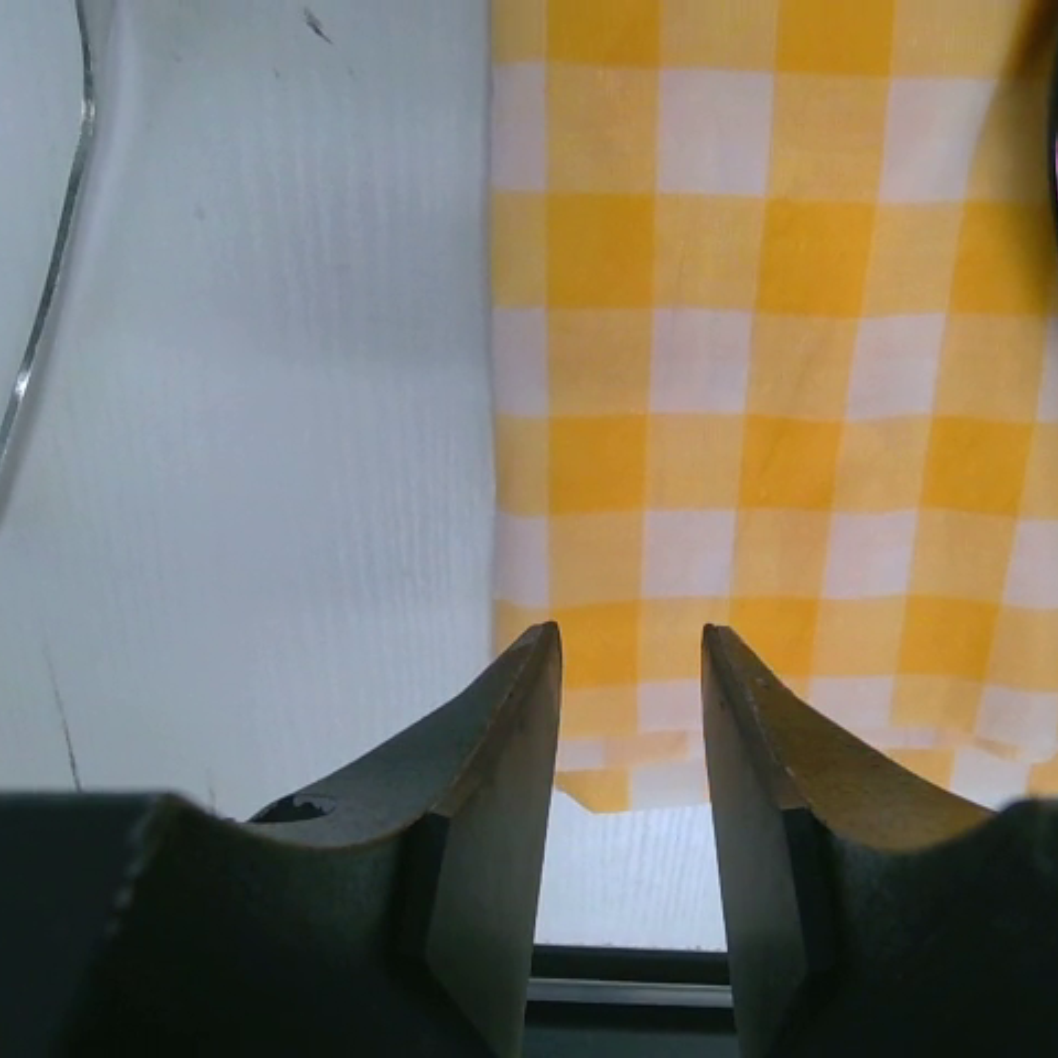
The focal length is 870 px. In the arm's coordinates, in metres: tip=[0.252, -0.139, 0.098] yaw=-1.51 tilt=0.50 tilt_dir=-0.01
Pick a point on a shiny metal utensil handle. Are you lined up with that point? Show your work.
Shiny metal utensil handle: at (91, 49)
Where the gripper would land: (619, 492)
Gap right in the picture ~ -0.113 m
Gap up in the picture ~ 0.102 m
Picture right, in the arm's axes = (cos(yaw), sin(yaw)) = (cos(-1.51), sin(-1.51)) = (0.061, -0.998)
Picture up, in the arm's axes = (-sin(yaw), cos(yaw)) = (0.998, 0.061)
Move = gap right * picture right + gap up * picture up = -0.113 * (0.061, -0.998) + 0.102 * (0.998, 0.061) = (0.095, 0.119) m
Target = tip + move = (0.252, -0.139) + (0.095, 0.119) = (0.347, -0.020) m
Length of the move = sqrt(0.095**2 + 0.119**2) = 0.152 m
Lined up (within 0.02 m)? 0.152 >= 0.02, so no
